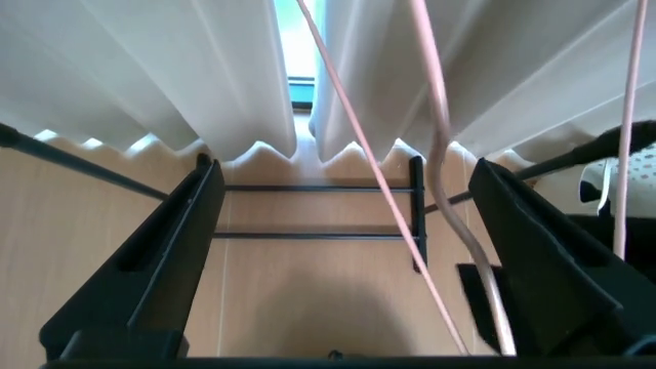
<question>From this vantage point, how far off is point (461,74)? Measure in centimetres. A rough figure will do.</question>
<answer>72 cm.</answer>
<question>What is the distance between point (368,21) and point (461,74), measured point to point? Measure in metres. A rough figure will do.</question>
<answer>0.30 m.</answer>
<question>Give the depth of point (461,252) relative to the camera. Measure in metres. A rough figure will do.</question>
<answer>1.14 m.</answer>
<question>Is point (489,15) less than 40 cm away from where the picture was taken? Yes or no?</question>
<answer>No.</answer>
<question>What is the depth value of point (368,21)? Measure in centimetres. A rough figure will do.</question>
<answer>53 cm.</answer>
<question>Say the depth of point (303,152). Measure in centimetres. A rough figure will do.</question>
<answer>120 cm.</answer>
